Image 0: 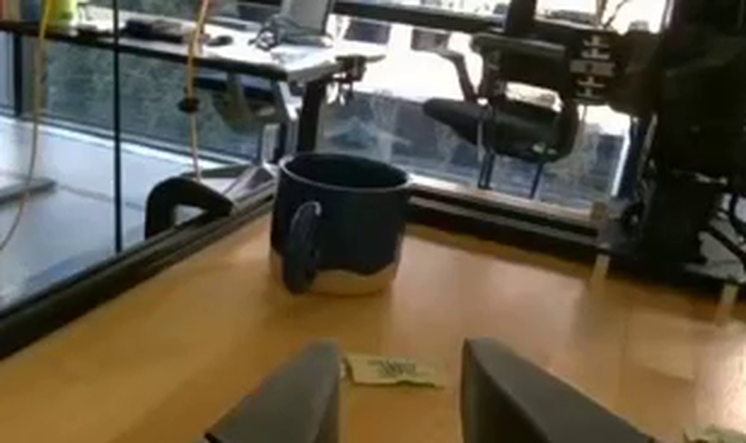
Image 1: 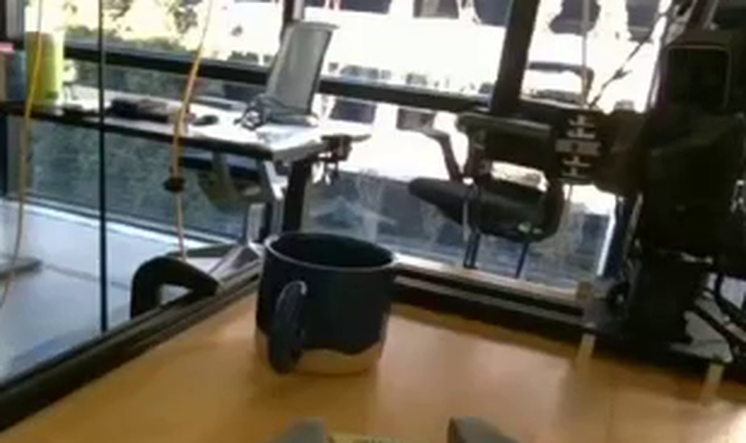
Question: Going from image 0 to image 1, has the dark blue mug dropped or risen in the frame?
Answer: dropped

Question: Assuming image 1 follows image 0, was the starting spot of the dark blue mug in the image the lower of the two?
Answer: no

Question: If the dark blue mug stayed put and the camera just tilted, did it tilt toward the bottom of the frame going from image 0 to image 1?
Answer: no

